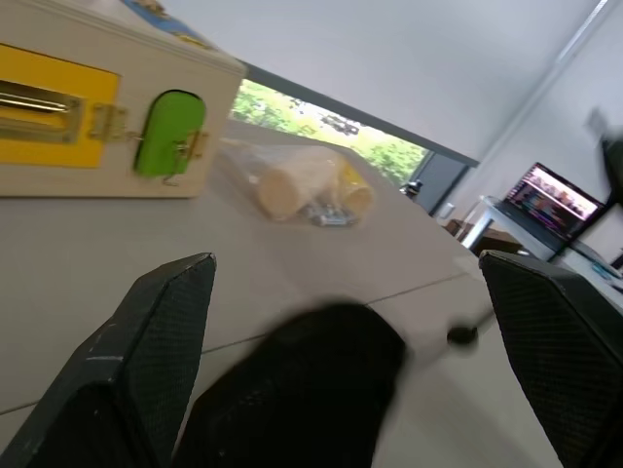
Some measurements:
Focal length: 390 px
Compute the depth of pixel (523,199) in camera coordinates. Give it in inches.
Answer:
That's 55.1 inches.
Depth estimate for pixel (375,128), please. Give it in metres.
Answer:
I'd estimate 1.027 metres.
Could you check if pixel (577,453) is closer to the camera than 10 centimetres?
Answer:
yes
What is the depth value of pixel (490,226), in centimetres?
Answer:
That's 141.2 centimetres.
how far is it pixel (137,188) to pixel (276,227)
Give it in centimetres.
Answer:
14.7 centimetres or so.
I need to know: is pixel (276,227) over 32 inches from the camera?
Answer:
no
